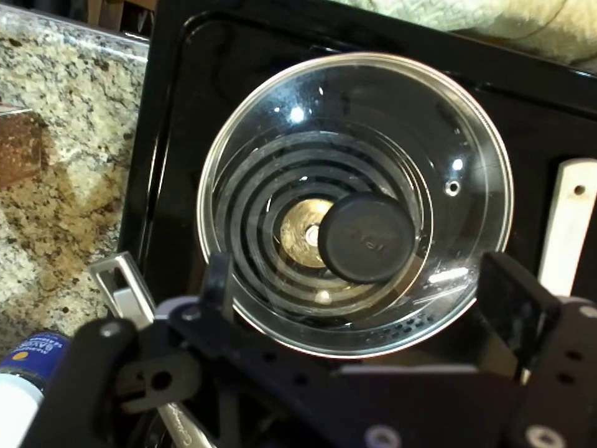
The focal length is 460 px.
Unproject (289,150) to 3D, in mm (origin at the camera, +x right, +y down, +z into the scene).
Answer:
(-7, -51, 318)

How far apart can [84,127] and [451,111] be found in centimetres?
28.9

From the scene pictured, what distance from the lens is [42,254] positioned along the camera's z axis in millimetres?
413

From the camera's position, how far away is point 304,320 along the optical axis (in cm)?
35.4

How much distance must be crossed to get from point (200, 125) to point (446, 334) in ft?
0.825

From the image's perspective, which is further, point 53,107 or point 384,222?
point 53,107

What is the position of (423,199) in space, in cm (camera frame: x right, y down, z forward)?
(8.7, -1.7, 32.4)

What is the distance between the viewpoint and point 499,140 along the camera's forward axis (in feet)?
0.954

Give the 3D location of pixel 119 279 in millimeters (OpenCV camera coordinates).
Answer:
(-95, 29, 238)

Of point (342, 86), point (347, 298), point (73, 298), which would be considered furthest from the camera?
point (73, 298)

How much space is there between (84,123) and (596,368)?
38.6 cm

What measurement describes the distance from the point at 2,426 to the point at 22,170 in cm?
21.8

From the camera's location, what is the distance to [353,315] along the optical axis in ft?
1.158

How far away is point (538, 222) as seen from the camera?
13.48 inches

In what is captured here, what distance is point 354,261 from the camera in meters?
0.256

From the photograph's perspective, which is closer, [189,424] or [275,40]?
[189,424]

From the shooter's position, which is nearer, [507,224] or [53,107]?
[507,224]

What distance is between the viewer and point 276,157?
32.0cm

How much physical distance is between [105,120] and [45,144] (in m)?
0.059

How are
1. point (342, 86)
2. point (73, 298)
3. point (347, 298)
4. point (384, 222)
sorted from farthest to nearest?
point (73, 298) > point (347, 298) > point (342, 86) > point (384, 222)

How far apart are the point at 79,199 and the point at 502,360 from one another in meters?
0.384

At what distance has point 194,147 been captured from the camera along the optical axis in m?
0.326

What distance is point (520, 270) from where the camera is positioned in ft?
0.480
